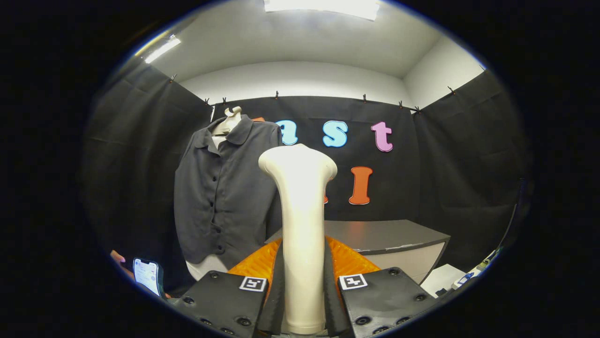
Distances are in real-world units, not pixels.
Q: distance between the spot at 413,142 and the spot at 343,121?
717 mm.

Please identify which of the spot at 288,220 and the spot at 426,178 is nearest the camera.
The spot at 288,220.

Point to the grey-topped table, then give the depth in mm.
384,237, 429 mm

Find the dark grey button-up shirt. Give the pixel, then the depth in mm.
220,193, 465 mm

